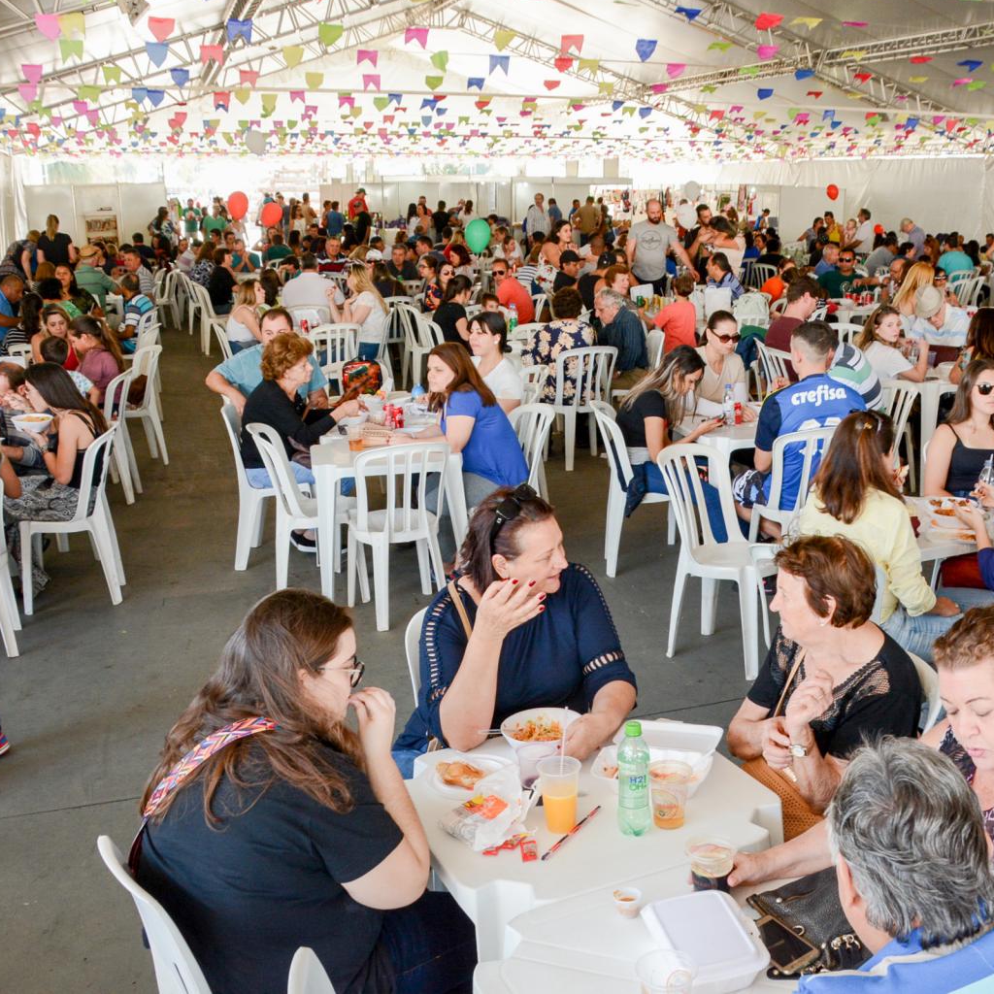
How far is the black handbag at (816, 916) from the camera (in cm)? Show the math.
Edge pixels: (766, 972), (860, 939)
True size ≈ 15.4 cm
Size in the image = √((860 - 766)² + (972 - 939)²) = 100 px
Focal length ≈ 1090 px
Depth = focal length · true size / size in the image = 1090 · 15.4 / 100 = 167.9 cm
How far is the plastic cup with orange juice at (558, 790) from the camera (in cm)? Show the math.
Edge pixels: (560, 755), (555, 834)
True size ≈ 14.4 cm
Size in the image = √((560 - 555)² + (834 - 755)²) = 79 px
Depth = focal length · true size / size in the image = 1090 · 14.4 / 79 = 198.7 cm
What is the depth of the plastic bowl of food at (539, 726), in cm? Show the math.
Edge pixels: (500, 723), (580, 716)
True size ≈ 16.5 cm
Size in the image = √((580 - 500)² + (723 - 716)²) = 80 px
Depth = focal length · true size / size in the image = 1090 · 16.5 / 80 = 224.8 cm
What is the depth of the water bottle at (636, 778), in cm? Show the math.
Edge pixels: (632, 720), (635, 836)
True size ≈ 20.7 cm
Size in the image = √((635 - 632)² + (836 - 720)²) = 116 px
Depth = focal length · true size / size in the image = 1090 · 20.7 / 116 = 194.5 cm
